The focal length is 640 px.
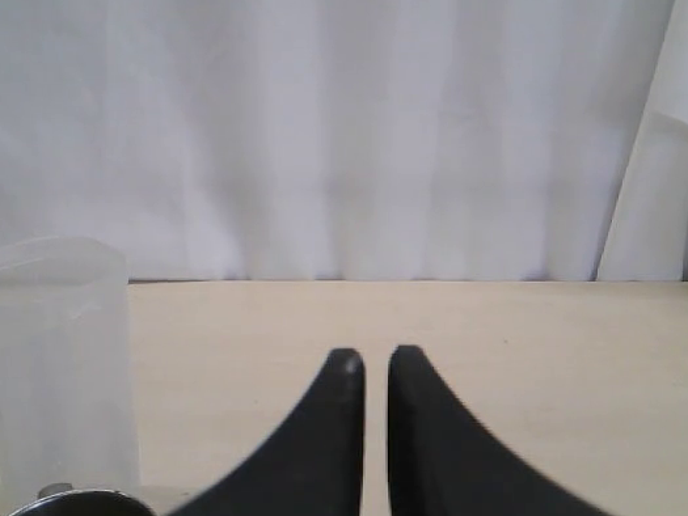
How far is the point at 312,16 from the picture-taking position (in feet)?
2.028

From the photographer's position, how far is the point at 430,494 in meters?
0.070

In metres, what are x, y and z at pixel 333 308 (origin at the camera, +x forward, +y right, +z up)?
(0.677, -0.011, -0.053)

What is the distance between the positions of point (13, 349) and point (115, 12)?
0.412 m

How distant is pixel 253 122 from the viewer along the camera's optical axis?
0.664 meters

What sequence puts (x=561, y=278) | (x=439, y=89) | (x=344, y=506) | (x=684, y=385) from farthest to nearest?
(x=561, y=278)
(x=439, y=89)
(x=684, y=385)
(x=344, y=506)

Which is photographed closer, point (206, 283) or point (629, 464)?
point (629, 464)

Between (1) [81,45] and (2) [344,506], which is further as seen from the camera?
(1) [81,45]

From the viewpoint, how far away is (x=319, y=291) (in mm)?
718

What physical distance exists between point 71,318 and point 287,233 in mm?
422

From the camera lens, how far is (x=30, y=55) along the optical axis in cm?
61.8

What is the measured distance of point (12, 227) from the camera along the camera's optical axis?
683 millimetres

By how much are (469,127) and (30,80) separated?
434 millimetres

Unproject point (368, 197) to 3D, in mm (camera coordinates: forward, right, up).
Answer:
(701, 27, 67)

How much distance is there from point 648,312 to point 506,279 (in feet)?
0.496

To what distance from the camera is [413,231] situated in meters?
0.720

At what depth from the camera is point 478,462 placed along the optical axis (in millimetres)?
77

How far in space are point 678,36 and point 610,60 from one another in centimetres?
6.4

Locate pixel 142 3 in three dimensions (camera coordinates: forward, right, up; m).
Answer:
(0.608, -0.189, 0.239)

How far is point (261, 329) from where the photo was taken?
633 mm

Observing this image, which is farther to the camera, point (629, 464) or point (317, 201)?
point (317, 201)

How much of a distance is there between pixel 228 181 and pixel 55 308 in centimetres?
40.2

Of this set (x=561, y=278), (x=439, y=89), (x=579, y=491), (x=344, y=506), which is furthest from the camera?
(x=561, y=278)
